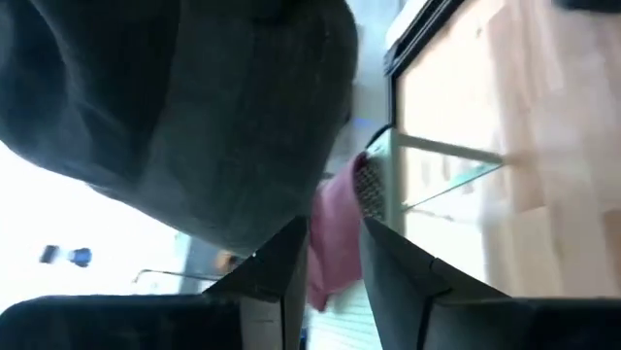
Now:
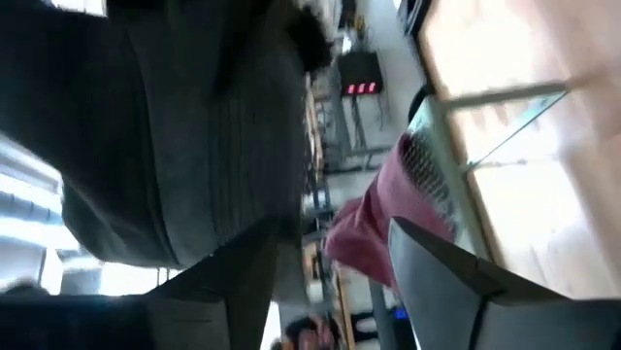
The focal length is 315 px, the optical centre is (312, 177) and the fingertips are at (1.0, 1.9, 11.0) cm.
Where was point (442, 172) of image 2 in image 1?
[386, 202]
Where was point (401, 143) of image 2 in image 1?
[357, 159]
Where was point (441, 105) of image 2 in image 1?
[399, 138]
